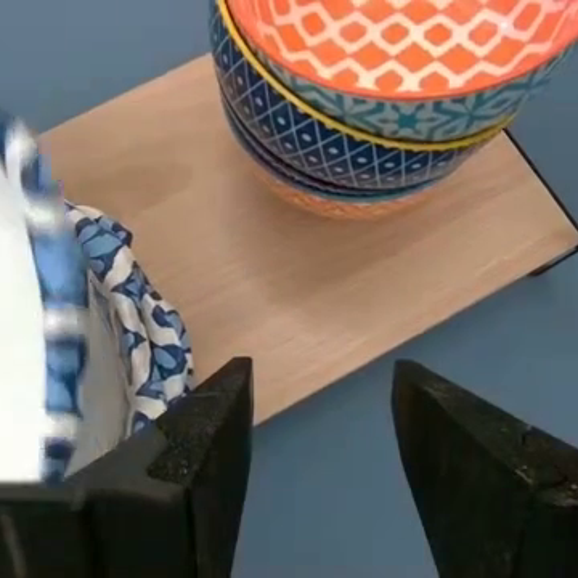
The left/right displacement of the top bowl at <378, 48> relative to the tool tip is 0.7in right.
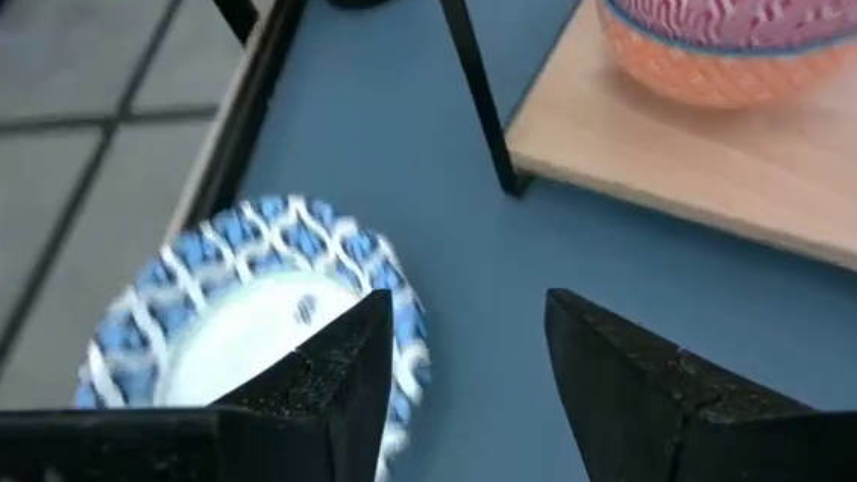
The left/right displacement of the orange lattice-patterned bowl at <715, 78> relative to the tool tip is 4.1in right.
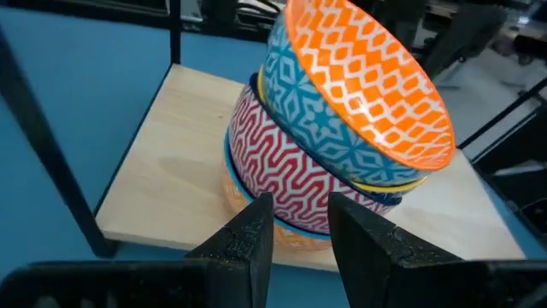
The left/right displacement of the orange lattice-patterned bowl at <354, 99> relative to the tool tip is 1.6in right.
